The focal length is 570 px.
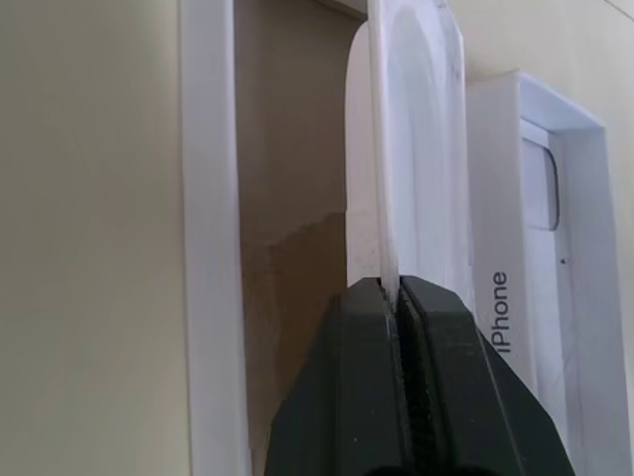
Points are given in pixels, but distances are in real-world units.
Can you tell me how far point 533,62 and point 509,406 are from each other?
265 mm

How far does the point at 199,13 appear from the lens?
131mm

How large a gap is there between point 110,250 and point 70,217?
0.010 metres

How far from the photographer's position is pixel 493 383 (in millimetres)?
66

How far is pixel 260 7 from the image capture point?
0.493 feet

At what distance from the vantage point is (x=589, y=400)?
0.286 m

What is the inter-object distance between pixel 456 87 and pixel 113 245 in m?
0.102

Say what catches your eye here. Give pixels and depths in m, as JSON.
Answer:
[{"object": "white box", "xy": [213, 259], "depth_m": 0.122}]

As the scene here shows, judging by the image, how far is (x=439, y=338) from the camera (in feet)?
0.232

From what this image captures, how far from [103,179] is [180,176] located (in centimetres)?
1.8

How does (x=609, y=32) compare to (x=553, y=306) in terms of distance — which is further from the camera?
(x=609, y=32)

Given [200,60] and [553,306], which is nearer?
[200,60]

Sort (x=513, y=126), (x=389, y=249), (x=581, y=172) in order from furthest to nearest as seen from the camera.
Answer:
(x=581, y=172), (x=513, y=126), (x=389, y=249)

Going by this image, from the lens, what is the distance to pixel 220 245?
122mm

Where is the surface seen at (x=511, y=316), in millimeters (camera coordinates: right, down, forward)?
(71, 29, 203)

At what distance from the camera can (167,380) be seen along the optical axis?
12.1cm

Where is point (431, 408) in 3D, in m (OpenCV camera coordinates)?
(0.013, 0.019, 0.063)

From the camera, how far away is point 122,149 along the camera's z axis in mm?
120
